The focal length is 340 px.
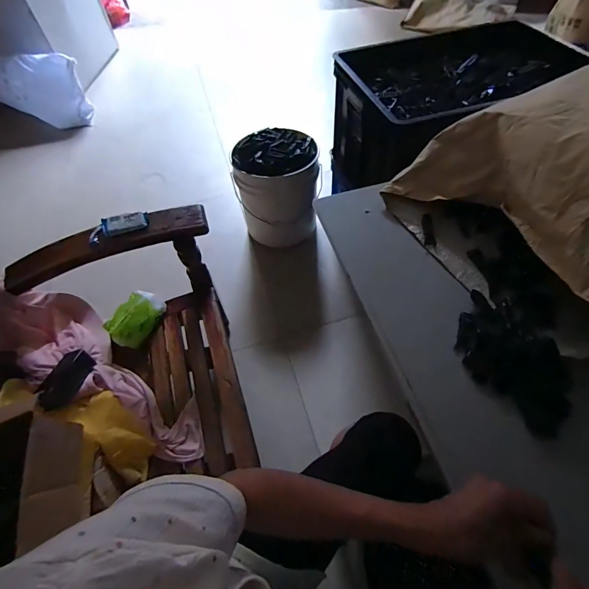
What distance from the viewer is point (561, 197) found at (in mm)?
417

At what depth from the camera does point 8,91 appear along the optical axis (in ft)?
4.63

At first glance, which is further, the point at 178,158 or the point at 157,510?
the point at 178,158

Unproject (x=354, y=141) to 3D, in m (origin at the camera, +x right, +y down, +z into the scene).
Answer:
(0.158, -0.403, 0.907)

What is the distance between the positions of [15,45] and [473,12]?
235.9 cm

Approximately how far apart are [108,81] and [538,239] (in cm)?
201.9

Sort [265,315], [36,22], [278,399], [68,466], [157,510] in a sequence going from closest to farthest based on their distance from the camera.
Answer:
[157,510] → [68,466] → [278,399] → [265,315] → [36,22]

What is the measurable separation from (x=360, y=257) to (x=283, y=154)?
1.871ft

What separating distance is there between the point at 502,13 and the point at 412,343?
2.60m

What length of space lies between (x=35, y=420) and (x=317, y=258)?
0.87 meters

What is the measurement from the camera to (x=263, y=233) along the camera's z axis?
117.9 centimetres

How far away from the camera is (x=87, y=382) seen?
0.72m

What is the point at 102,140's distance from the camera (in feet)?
5.17

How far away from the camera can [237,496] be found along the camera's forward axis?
1.146ft

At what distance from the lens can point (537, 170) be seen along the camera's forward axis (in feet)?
1.47

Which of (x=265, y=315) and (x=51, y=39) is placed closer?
(x=265, y=315)

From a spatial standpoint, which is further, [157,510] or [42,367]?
[42,367]

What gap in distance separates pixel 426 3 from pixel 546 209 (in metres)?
2.42

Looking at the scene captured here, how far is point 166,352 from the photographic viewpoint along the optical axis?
0.78m

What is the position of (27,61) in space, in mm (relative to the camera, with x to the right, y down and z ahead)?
(-1087, -951, 1401)

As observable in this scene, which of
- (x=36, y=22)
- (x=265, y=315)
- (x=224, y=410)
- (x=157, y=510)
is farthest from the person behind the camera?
(x=36, y=22)

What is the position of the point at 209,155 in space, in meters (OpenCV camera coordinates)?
(-0.399, -0.653, 1.619)

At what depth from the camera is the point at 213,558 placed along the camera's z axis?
23.5 cm
